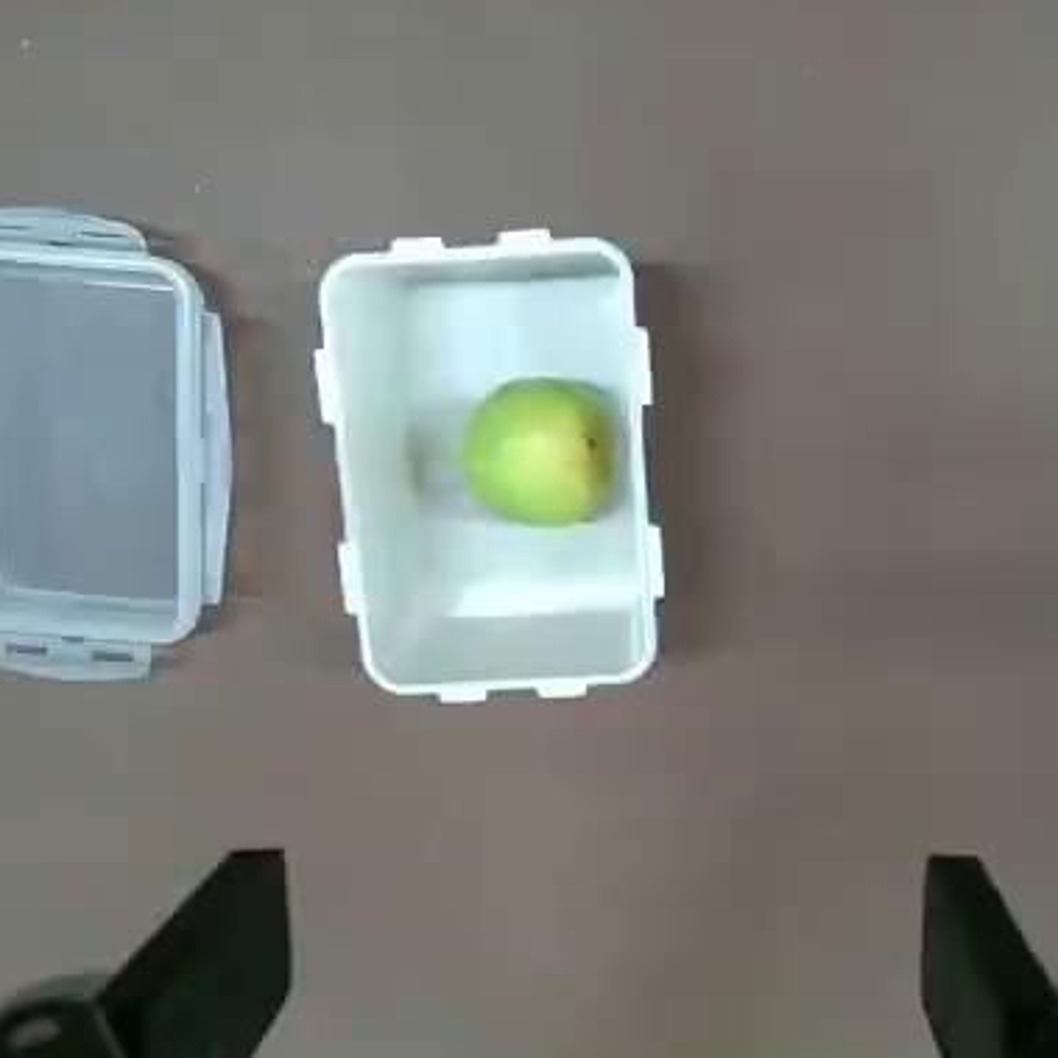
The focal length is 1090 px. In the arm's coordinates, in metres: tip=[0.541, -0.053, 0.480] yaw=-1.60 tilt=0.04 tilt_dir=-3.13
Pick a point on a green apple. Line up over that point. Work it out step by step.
Green apple: pixel (534, 453)
Where the gripper would land: (668, 472)
Error right in the image ≈ -0.068 m
Error up in the image ≈ 0.017 m
Image right, in the arm's axes = (cos(yaw), sin(yaw)) = (cos(-1.60), sin(-1.60)) = (-0.029, -1.000)
Image up, in the arm's axes = (-sin(yaw), cos(yaw)) = (1.000, -0.029)
Move = error right · image right + error up · image up = -0.068 · (-0.029, -1.000) + 0.017 · (1.000, -0.029) = (0.019, 0.068) m
Target = tip + move = (0.541, -0.053) + (0.019, 0.068) = (0.560, 0.015) m
Length of the move = √(0.019² + 0.068²) = 0.071 m
Lined up before moving (within 0.02 m)? 0.071 ≥ 0.02, so no
